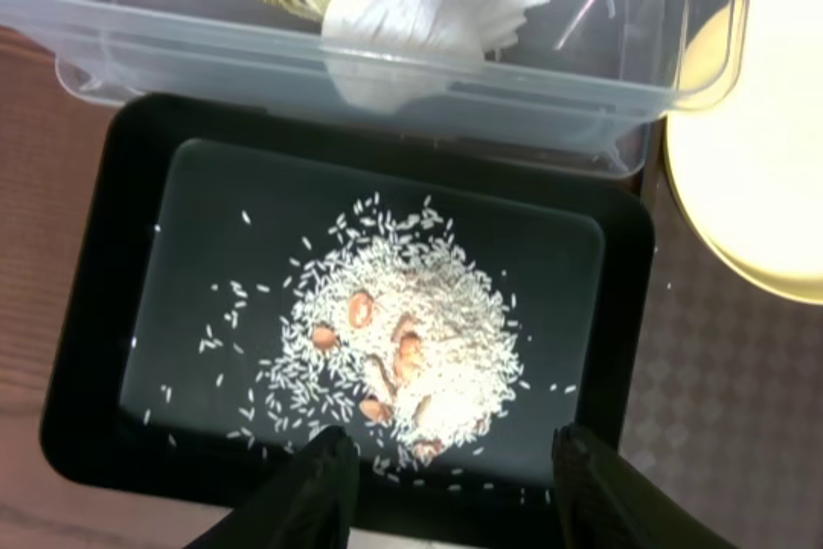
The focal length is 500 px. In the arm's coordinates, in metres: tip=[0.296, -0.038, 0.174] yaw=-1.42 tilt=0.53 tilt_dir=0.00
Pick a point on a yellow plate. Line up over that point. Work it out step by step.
Yellow plate: at (802, 160)
Where the gripper would land: (418, 358)
Error right in the picture ≈ 0.226 m
Error up in the picture ≈ 0.115 m
Picture right, in the arm's axes = (cos(yaw), sin(yaw)) = (cos(-1.42), sin(-1.42)) = (0.150, -0.989)
Picture up, in the arm's axes = (-sin(yaw), cos(yaw)) = (0.989, 0.150)
Move = error right · picture right + error up · picture up = 0.226 · (0.150, -0.989) + 0.115 · (0.989, 0.150) = (0.148, -0.206) m
Target = tip + move = (0.296, -0.038) + (0.148, -0.206) = (0.444, -0.244) m
Distance to move = √(0.148² + (-0.206)²) = 0.254 m
Lined up before moving (within 0.02 m)? 0.254 ≥ 0.02, so no
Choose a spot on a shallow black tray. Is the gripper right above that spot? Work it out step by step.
Shallow black tray: at (107, 452)
Where the gripper would land: (418, 358)
Error right in the picture ≈ -0.158 m
Error up in the picture ≈ -0.047 m
Picture right, in the arm's axes = (cos(yaw), sin(yaw)) = (cos(-1.42), sin(-1.42)) = (0.150, -0.989)
Picture up, in the arm's axes = (-sin(yaw), cos(yaw)) = (0.989, 0.150)
Move = error right · picture right + error up · picture up = -0.158 · (0.150, -0.989) + (-0.047) · (0.989, 0.150) = (-0.070, 0.149) m
Target = tip + move = (0.296, -0.038) + (-0.070, 0.149) = (0.226, 0.111) m
Distance to move = √((-0.070)² + 0.149²) = 0.165 m
Lined up (within 0.02 m)? 0.165 ≥ 0.02, so no
